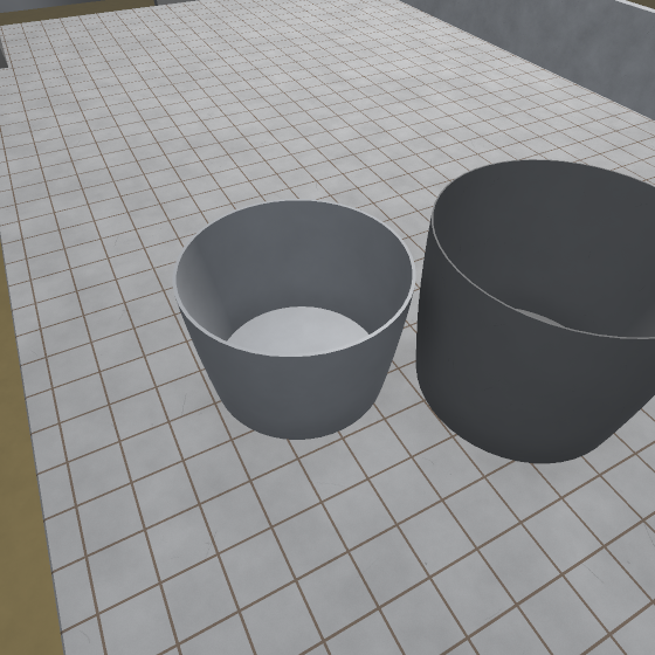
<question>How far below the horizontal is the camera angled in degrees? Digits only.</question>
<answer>47</answer>
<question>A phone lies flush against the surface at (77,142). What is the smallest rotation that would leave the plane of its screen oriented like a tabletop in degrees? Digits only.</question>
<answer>0</answer>
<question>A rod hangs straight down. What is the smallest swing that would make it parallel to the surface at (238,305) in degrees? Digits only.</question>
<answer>8</answer>
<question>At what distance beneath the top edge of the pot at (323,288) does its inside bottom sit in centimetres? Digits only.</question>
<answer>14</answer>
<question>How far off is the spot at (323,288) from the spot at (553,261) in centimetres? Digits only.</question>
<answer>26</answer>
